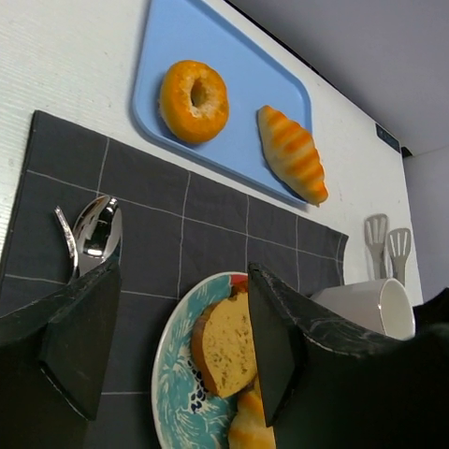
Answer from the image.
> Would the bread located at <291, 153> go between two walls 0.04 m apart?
no
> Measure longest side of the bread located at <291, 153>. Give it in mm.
140 mm
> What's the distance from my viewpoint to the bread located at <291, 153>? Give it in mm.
481 mm
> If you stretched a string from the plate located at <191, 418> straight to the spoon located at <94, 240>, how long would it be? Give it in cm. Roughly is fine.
19 cm
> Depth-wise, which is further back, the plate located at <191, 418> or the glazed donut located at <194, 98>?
the glazed donut
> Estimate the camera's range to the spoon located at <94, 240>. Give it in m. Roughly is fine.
0.31 m
